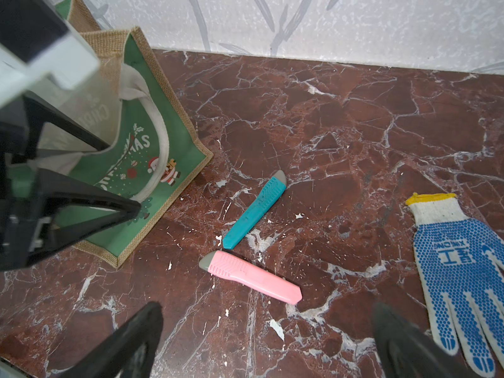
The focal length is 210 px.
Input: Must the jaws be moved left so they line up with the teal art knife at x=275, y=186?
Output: Nope.
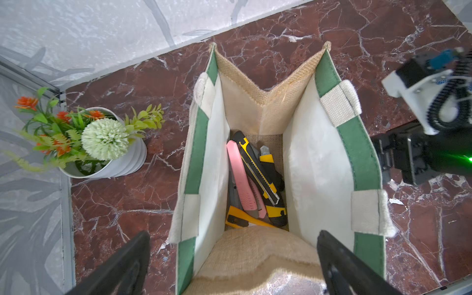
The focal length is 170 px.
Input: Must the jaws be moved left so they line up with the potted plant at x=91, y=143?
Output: Yep.
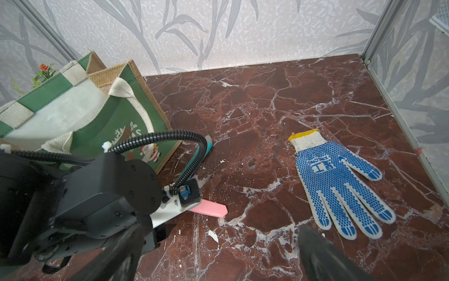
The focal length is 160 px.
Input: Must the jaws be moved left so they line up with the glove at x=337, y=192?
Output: Nope.
